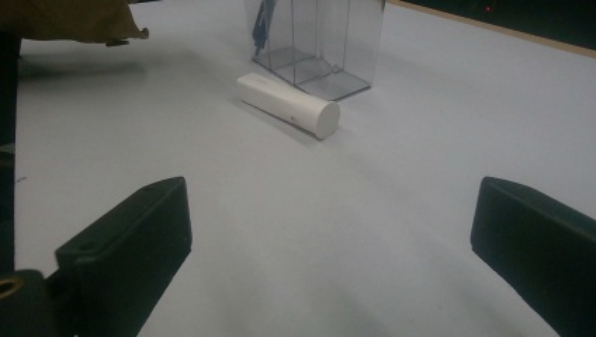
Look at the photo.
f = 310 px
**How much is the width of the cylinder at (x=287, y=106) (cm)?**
2.3 cm

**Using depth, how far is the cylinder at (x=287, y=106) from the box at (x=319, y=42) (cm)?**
5.8 cm

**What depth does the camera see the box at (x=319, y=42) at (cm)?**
22.8 cm

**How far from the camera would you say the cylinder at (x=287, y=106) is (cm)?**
21.3 cm

